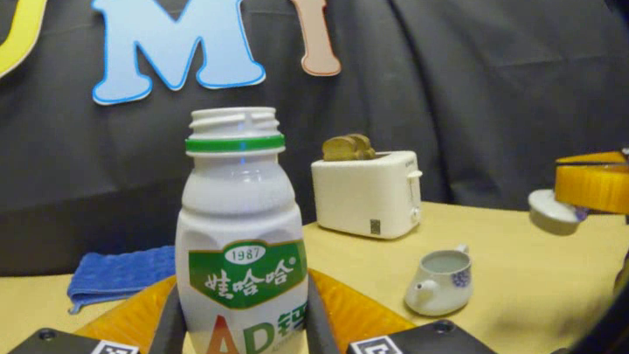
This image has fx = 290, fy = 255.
The estimated depth of pixel 238,79 from the camera is 541 mm.
The actual distance between the white toaster at 369,192 and the folded blue cloth at 120,274 is close to 467 mm.
The distance from the camera to the white teapot at 437,281 is 242 mm.
The distance from the camera to pixel 206,72 is 499 mm.
The white toaster at 369,192 sits 530 mm from the camera.
The depth of the folded blue cloth at 120,274 is 341 mm.
The camera sees pixel 144,70 at a depth of 424 mm.
As for pixel 284,81 and pixel 429,37, the farther away is pixel 429,37.
